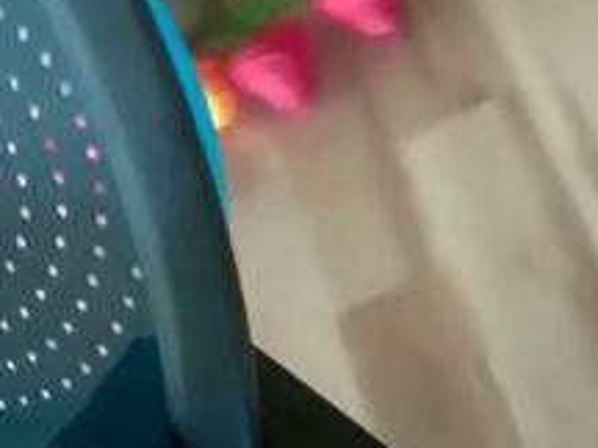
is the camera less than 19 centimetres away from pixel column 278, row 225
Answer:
No
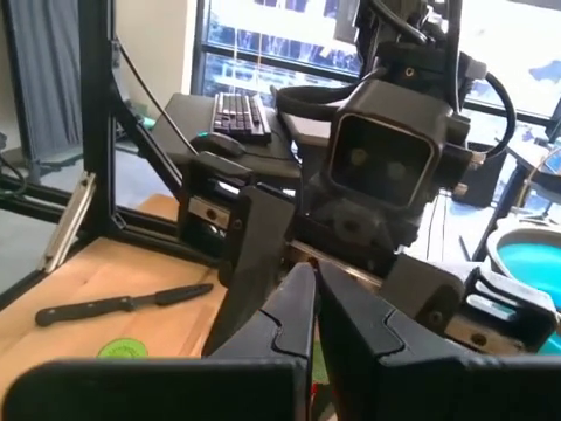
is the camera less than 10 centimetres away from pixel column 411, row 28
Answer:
No
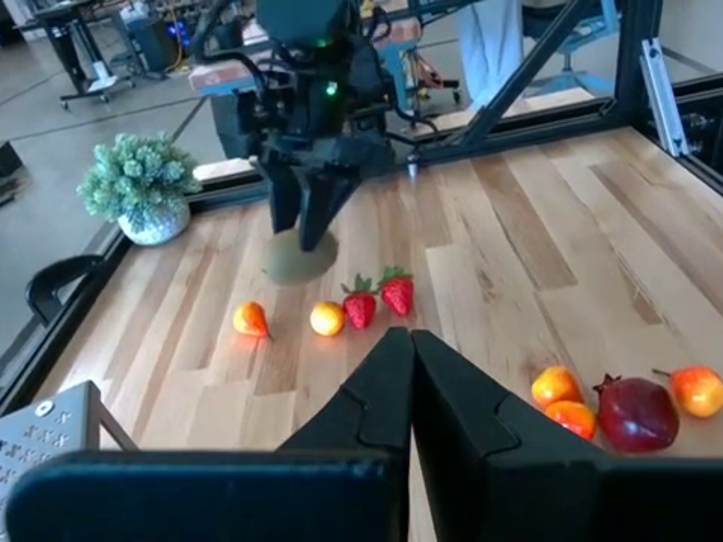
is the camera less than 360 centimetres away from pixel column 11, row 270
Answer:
Yes
